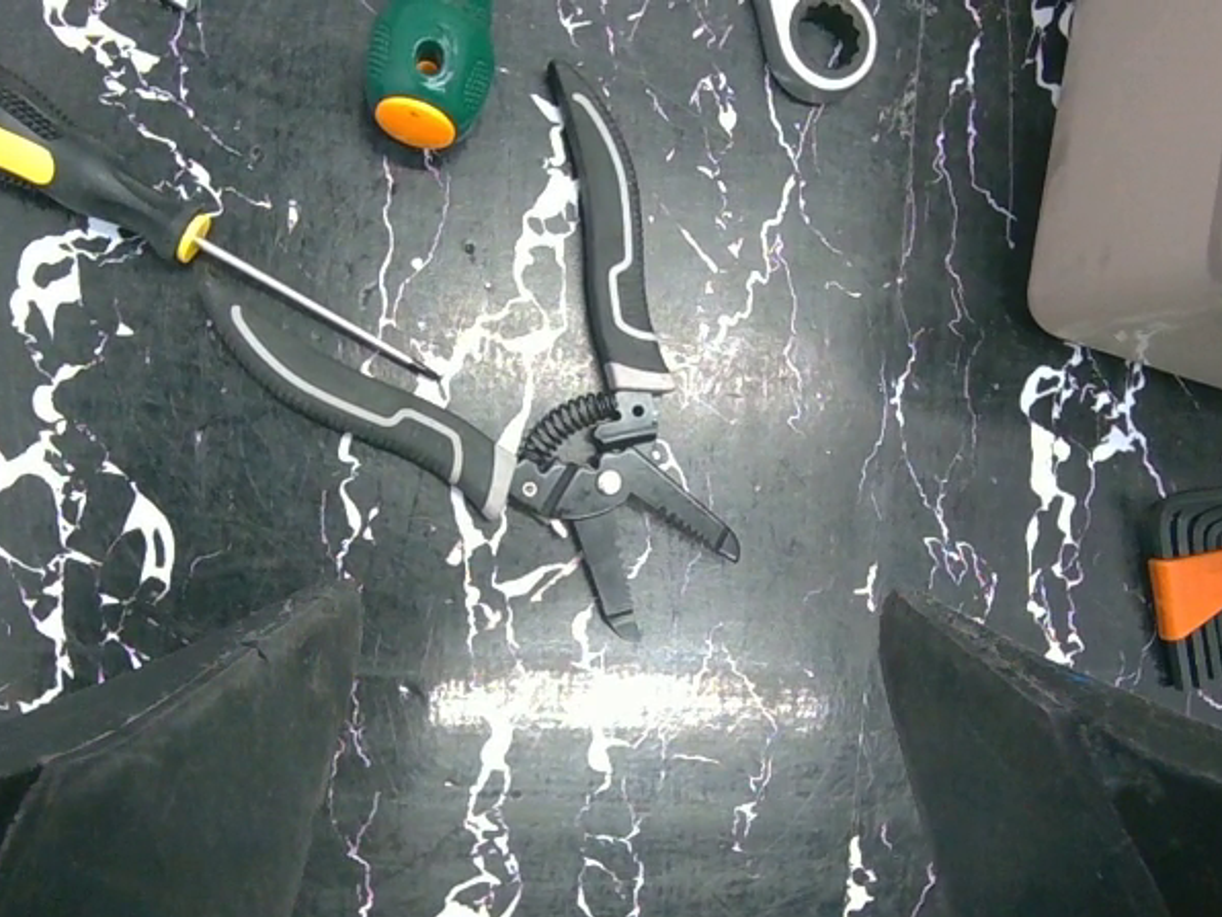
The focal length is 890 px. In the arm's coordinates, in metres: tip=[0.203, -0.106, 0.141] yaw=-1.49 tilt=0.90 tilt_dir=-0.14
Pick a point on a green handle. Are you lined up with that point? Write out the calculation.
Green handle: pixel (431, 46)
Spot straight below the gripper: (510, 556)
Error right in the picture ≈ -0.026 m
Error up in the picture ≈ 0.138 m
Picture right, in the arm's axes = (cos(yaw), sin(yaw)) = (cos(-1.49), sin(-1.49)) = (0.081, -0.997)
Picture up, in the arm's axes = (-sin(yaw), cos(yaw)) = (0.997, 0.081)
Move = error right × picture right + error up × picture up = -0.026 × (0.081, -0.997) + 0.138 × (0.997, 0.081) = (0.135, 0.037) m
New position = tip + move = (0.203, -0.106) + (0.135, 0.037) = (0.338, -0.069) m
Length of the move = √(0.135² + 0.037²) = 0.140 m
Lined up (within 0.02 m)? 0.140 ≥ 0.02, so no
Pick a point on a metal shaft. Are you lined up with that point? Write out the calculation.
Metal shaft: pixel (220, 255)
Spot straight below the gripper: (510, 556)
Error right in the picture ≈ -0.081 m
Error up in the picture ≈ 0.085 m
Picture right, in the arm's axes = (cos(yaw), sin(yaw)) = (cos(-1.49), sin(-1.49)) = (0.081, -0.997)
Picture up, in the arm's axes = (-sin(yaw), cos(yaw)) = (0.997, 0.081)
Move = error right × picture right + error up × picture up = -0.081 × (0.081, -0.997) + 0.085 × (0.997, 0.081) = (0.078, 0.088) m
New position = tip + move = (0.203, -0.106) + (0.078, 0.088) = (0.281, -0.018) m
Length of the move = √(0.078² + 0.088²) = 0.118 m
Lined up (within 0.02 m)? 0.118 ≥ 0.02, so no
